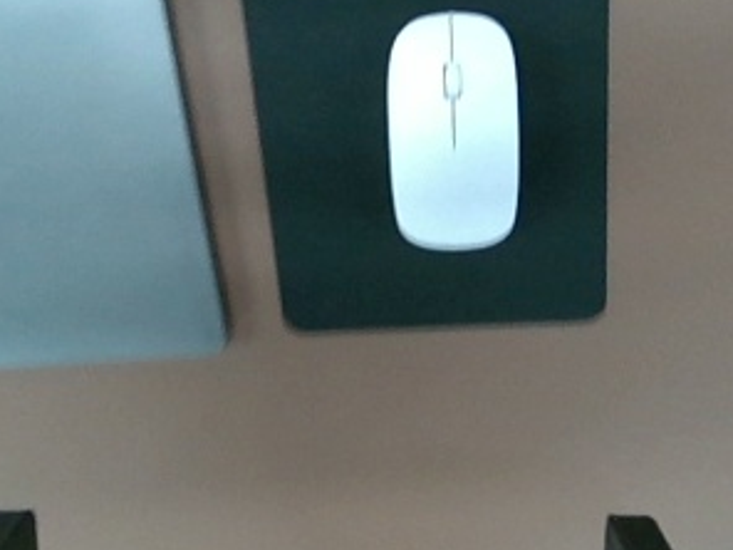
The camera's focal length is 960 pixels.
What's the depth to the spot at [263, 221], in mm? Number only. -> 474
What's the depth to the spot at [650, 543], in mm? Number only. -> 139
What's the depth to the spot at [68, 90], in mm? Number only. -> 436
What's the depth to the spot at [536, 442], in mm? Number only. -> 526
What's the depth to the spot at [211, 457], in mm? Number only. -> 542
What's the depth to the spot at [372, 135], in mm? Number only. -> 448
